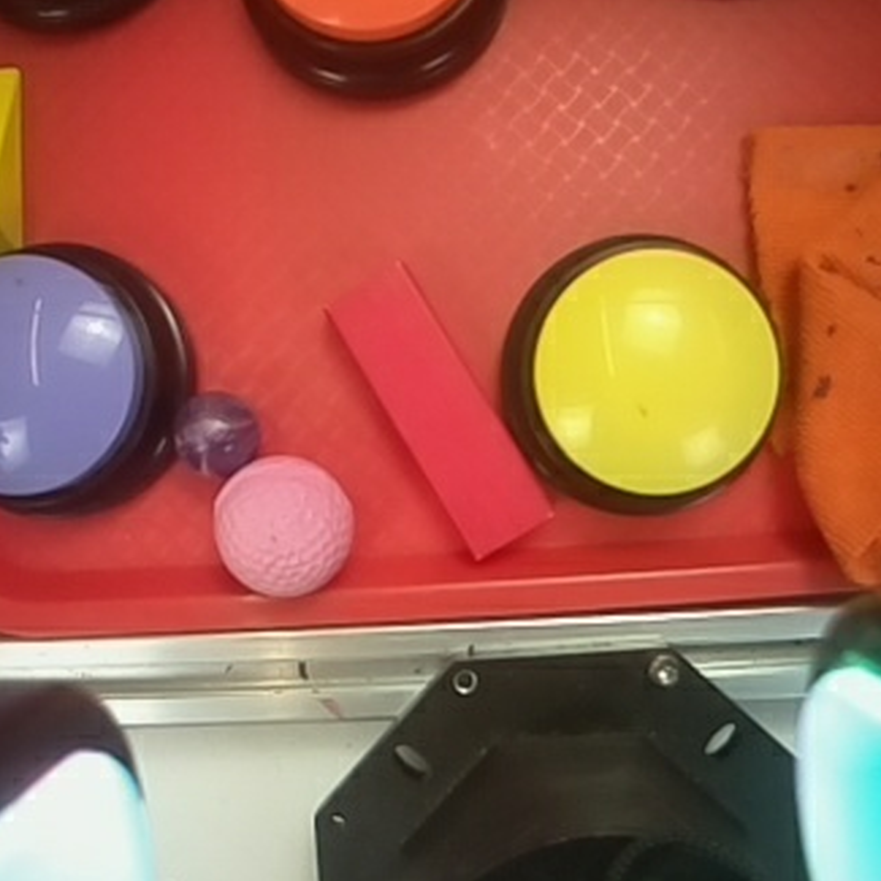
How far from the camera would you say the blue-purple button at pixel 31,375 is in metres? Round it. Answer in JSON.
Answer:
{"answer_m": 0.25}
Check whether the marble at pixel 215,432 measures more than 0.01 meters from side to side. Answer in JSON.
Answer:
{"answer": true}
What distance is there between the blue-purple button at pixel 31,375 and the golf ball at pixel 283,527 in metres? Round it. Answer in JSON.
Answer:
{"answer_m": 0.08}
